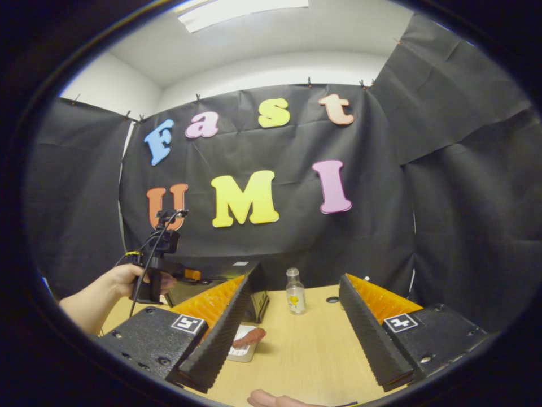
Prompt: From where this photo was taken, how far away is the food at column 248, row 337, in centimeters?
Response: 34 cm

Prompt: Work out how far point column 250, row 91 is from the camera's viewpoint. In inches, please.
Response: 41 in

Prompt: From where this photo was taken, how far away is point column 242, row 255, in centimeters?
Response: 88 cm

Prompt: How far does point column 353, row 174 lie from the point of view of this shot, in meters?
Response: 0.86 m

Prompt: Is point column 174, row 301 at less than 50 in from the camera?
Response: yep

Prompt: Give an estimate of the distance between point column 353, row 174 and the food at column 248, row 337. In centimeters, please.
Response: 90 cm

